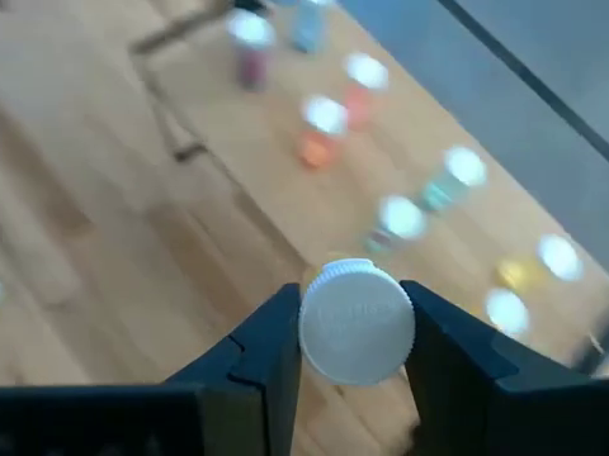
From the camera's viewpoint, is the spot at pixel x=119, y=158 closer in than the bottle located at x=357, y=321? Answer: No.
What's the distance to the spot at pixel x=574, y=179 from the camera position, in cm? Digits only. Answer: 163.3
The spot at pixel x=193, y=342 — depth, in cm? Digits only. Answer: 42.6
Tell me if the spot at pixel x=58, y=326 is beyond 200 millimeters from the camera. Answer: Yes.
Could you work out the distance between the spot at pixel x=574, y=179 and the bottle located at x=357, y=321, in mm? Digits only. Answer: 1900
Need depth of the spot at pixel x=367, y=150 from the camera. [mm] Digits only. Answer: 360
